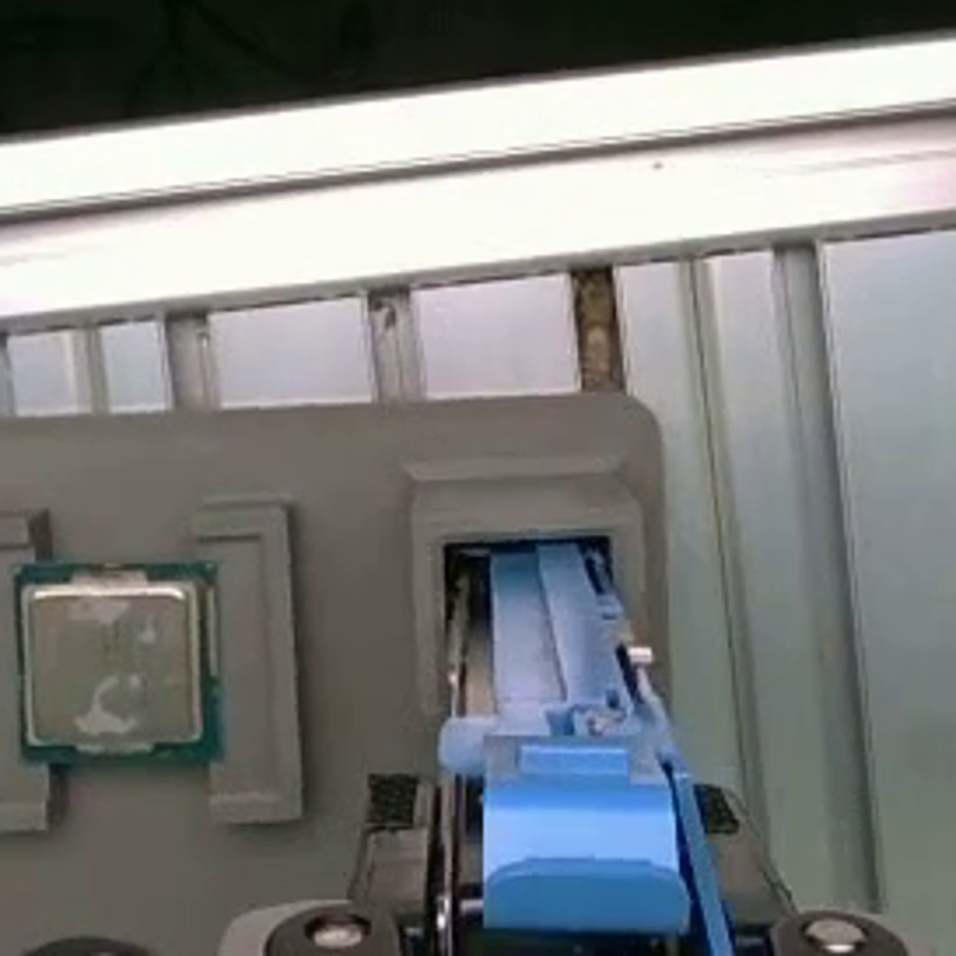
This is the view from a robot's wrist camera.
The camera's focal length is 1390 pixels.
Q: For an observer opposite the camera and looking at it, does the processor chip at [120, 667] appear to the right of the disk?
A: yes
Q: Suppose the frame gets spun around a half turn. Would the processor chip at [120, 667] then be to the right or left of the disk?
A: right
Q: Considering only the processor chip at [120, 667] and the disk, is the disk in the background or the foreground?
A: the foreground
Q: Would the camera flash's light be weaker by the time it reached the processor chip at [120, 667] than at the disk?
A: yes
